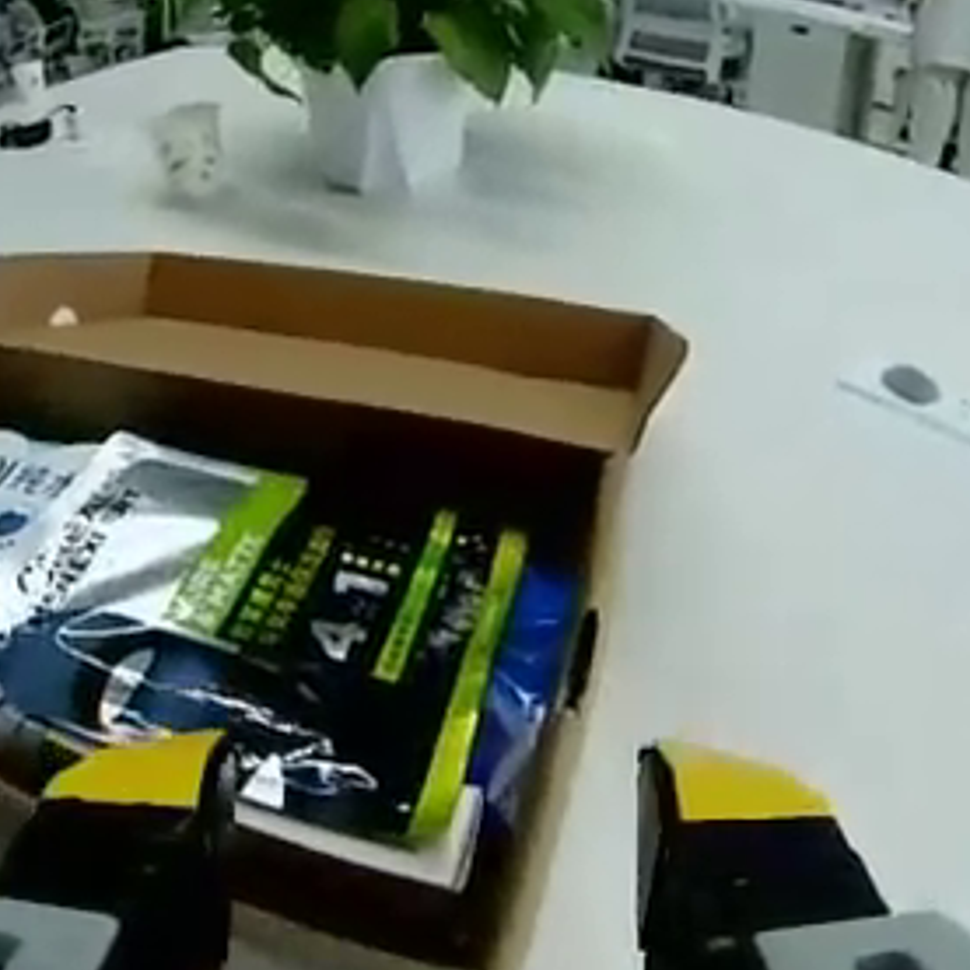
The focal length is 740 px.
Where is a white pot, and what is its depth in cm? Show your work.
Position in the image: (390, 141)
Endpoints: (314, 139), (466, 114)
Apparent size = √((466 - 314)² + (139 - 114)²) = 154 px
Real size ≈ 13.7 cm
Distance from the camera = focal length · real size / apparent size = 740 · 13.7 / 154 = 65.8 cm
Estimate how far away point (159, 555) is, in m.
0.22
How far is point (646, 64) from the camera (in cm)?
289.8
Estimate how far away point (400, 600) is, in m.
0.21
